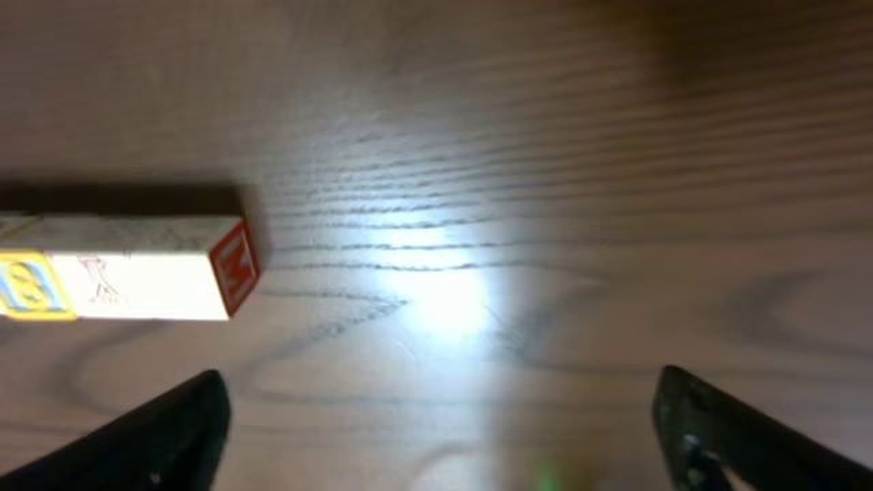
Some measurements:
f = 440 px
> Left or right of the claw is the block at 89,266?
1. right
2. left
2
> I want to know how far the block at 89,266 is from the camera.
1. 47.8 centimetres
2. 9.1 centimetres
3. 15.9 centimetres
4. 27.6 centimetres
3
